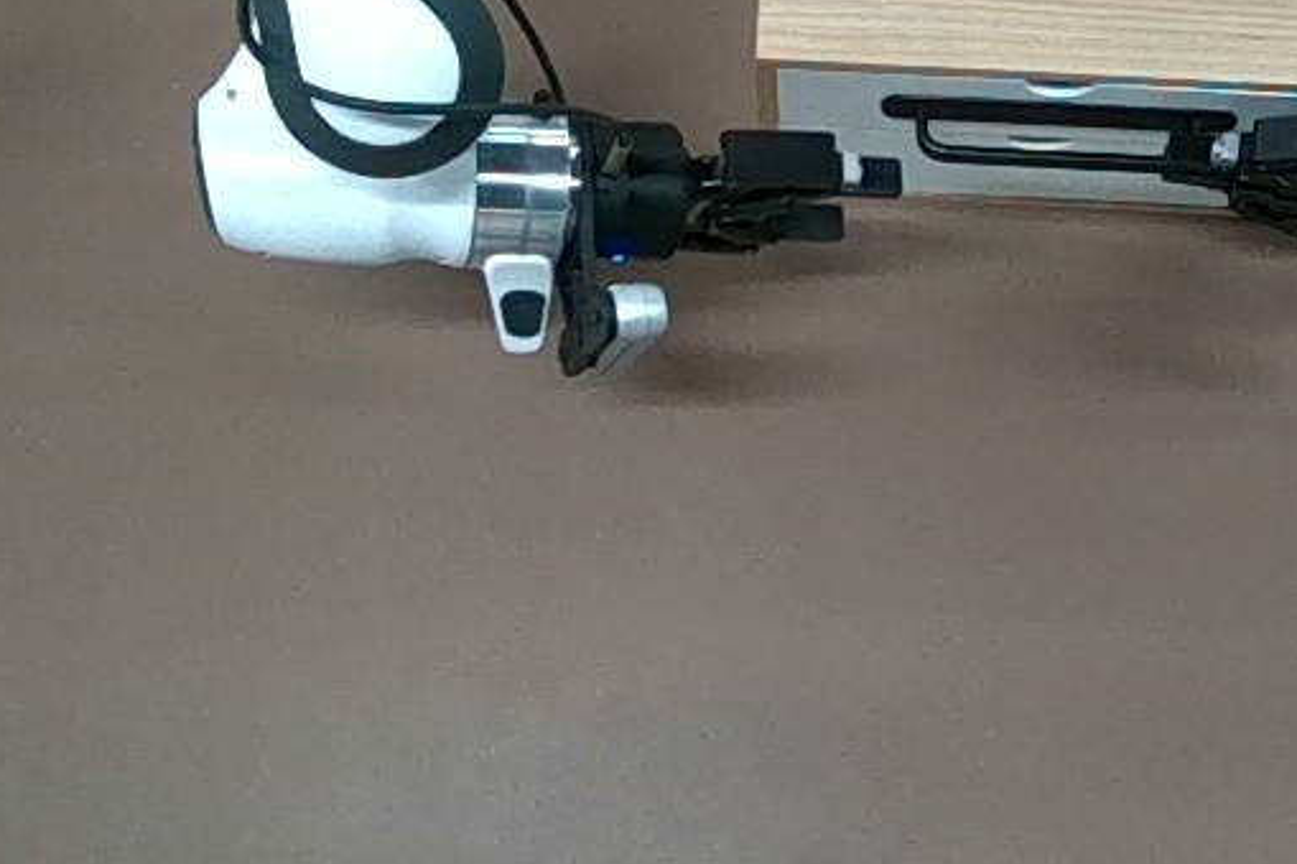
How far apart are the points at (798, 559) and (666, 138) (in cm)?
32.3
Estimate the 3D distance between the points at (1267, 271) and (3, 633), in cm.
84.8
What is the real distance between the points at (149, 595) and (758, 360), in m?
0.41
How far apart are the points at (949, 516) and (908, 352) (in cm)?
11.1
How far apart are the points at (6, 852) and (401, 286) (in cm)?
41.6
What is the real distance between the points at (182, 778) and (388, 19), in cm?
56.2
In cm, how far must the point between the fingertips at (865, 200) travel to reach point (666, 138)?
12.8
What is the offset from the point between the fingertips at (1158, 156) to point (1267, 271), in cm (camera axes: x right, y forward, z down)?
10.7, 14.7, 6.7
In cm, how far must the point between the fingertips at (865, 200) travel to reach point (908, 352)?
19.7
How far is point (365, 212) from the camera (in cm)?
80.7
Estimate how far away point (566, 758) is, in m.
1.02
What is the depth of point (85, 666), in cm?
103.3
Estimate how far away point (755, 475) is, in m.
1.07
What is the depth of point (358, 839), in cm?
99.9
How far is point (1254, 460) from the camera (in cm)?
107.6
